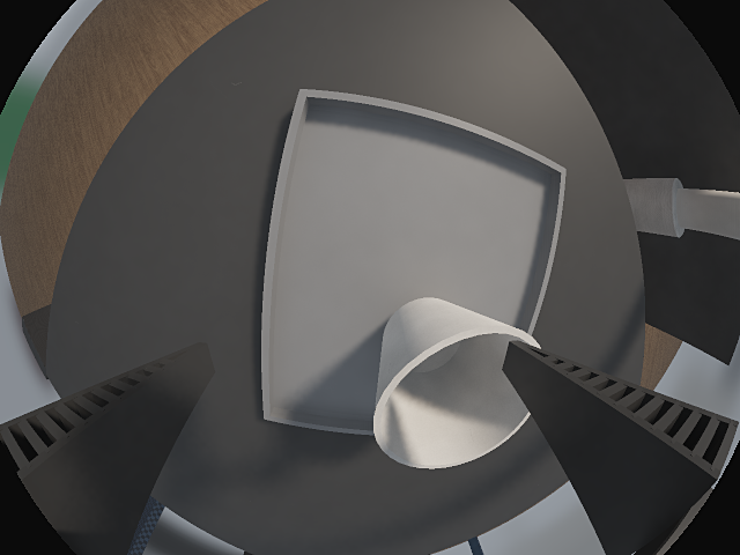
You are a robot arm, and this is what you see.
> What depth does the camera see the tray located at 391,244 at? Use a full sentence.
In camera coordinates, the tray located at 391,244 has a depth of 153 millimeters.
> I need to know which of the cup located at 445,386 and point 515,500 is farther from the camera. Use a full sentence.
Of the cup located at 445,386 and point 515,500, the more remote from the camera is point 515,500.
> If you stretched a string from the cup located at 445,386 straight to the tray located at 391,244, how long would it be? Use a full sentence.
distance from the cup located at 445,386 to the tray located at 391,244 is roughly 101 millimeters
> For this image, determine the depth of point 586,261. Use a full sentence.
The range from the camera to point 586,261 is 170 millimeters.
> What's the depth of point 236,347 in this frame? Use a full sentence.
Relative to the camera, point 236,347 sits at a depth of 164 millimeters.
